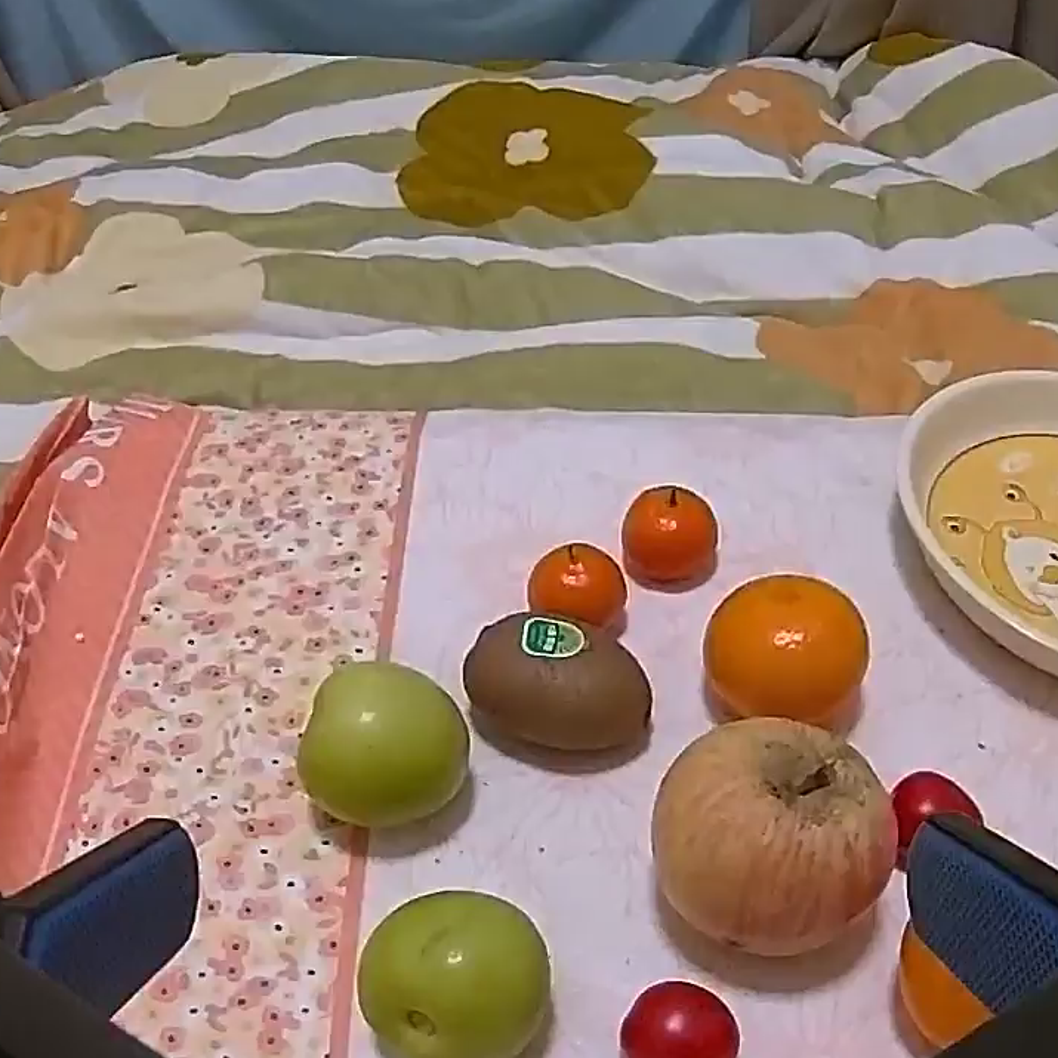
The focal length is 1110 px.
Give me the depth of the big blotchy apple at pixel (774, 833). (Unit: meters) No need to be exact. I'd say 0.29 m.
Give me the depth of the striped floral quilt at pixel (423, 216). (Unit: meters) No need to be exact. I'd say 1.03 m.
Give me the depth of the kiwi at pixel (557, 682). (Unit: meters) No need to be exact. I'd say 0.37 m.
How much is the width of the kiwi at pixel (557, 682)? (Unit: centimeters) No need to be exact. The kiwi at pixel (557, 682): about 4 cm.
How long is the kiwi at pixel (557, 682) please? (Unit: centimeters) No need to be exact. It measures roughly 7 cm.
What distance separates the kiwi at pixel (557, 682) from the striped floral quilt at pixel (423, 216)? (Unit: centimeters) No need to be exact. Just about 78 cm.
